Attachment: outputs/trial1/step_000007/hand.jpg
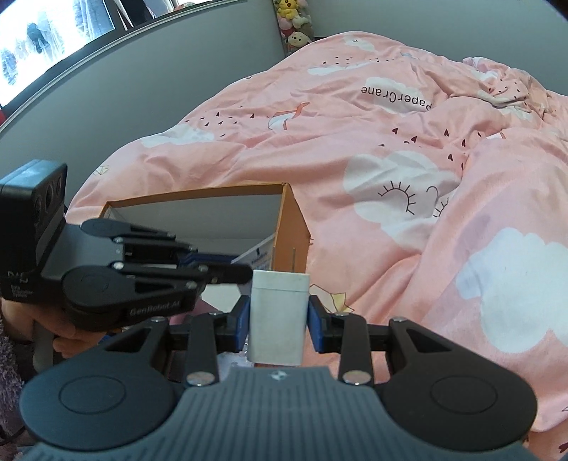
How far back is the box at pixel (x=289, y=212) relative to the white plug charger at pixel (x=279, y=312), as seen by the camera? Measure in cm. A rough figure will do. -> Around 14 centimetres.
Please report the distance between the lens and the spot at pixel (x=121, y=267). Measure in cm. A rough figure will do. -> Around 15 centimetres.
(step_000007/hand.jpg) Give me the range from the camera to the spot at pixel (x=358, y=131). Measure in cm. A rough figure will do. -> Around 43 centimetres.
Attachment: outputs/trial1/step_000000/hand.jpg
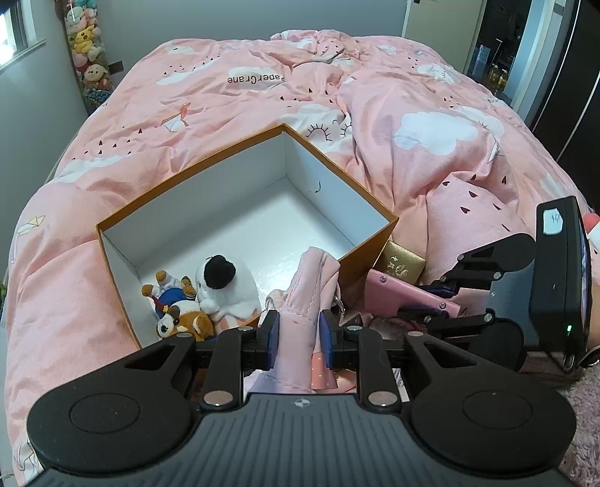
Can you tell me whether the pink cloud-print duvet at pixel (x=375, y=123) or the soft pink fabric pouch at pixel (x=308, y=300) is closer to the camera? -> The soft pink fabric pouch.
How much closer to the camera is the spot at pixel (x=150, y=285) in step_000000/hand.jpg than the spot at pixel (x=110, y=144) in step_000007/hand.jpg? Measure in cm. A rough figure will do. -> 89 centimetres.
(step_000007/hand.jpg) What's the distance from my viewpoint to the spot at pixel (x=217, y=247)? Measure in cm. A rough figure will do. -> Around 39 centimetres.
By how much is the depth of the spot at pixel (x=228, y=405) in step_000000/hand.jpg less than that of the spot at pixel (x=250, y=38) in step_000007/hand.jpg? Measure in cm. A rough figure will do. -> 153 centimetres.
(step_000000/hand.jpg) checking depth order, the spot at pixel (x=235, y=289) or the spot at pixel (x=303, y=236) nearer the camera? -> The spot at pixel (x=235, y=289).
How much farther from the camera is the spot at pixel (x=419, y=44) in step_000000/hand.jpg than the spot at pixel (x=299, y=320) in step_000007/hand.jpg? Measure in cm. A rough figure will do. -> 96 centimetres.
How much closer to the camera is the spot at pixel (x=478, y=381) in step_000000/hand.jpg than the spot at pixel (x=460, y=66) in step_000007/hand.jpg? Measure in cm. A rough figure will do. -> 56 centimetres.
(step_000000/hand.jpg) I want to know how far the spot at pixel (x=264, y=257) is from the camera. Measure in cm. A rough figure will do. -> Around 39 centimetres.
